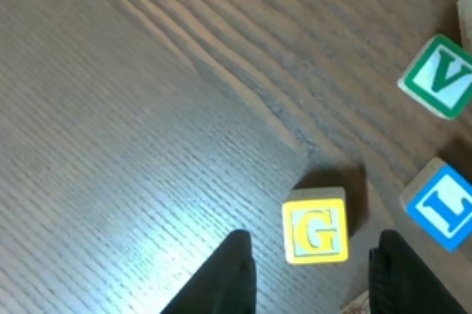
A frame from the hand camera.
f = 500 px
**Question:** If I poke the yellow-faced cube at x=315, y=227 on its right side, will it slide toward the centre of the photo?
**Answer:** yes

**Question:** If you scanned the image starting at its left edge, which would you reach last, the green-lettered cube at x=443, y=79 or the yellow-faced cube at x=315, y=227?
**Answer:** the green-lettered cube

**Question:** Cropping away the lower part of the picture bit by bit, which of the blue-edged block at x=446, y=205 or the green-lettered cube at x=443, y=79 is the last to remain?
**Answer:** the green-lettered cube

